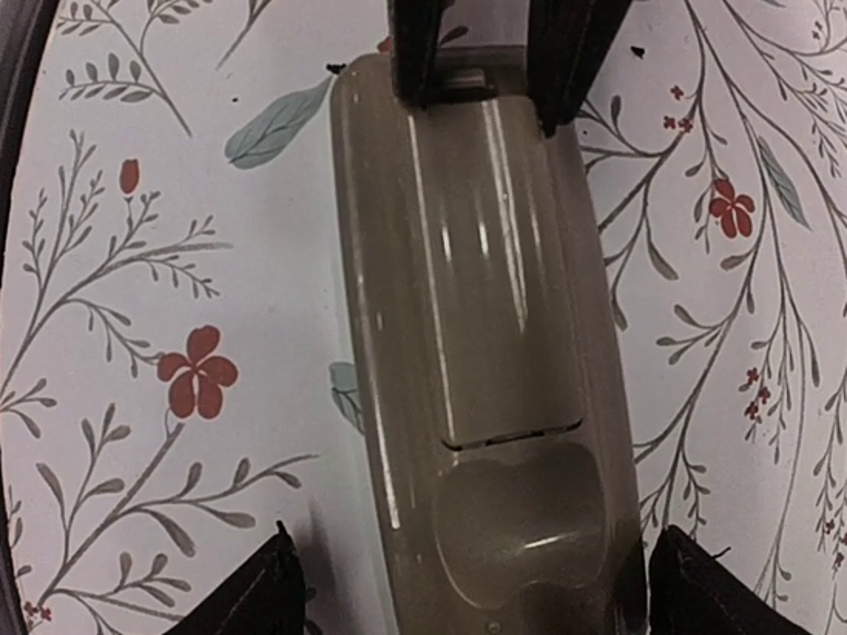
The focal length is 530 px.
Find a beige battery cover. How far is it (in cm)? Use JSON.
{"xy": [485, 339], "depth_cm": 8.3}
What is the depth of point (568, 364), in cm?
8.5
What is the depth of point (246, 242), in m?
0.104
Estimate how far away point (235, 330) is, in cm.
10.1
